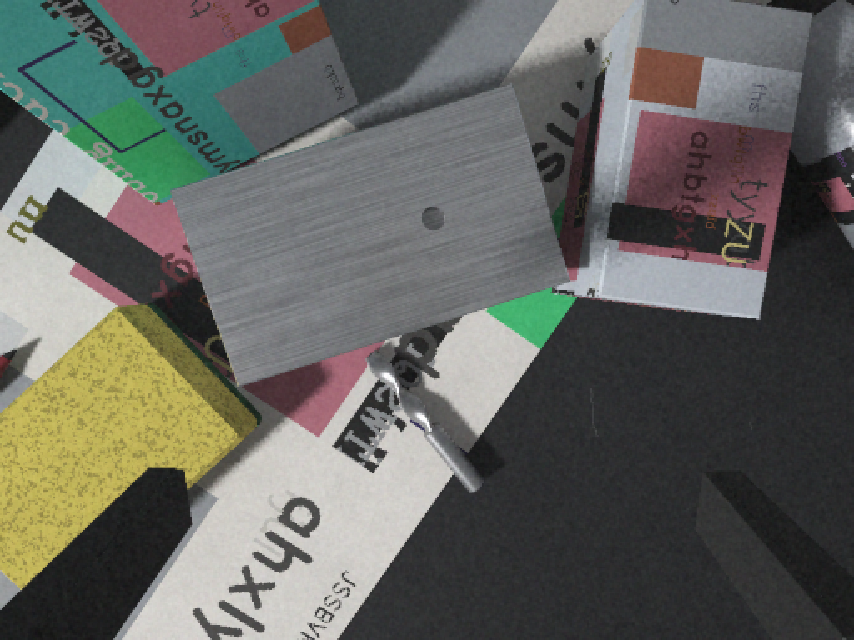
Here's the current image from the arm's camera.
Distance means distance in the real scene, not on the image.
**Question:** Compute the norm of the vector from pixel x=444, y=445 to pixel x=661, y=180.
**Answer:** 12.8 cm

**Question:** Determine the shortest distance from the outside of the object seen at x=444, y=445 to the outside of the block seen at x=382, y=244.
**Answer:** 0.7 cm

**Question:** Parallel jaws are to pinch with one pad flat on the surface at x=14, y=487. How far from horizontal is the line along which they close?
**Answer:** 90°

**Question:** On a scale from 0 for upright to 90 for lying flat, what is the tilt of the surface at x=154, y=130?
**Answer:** 20°

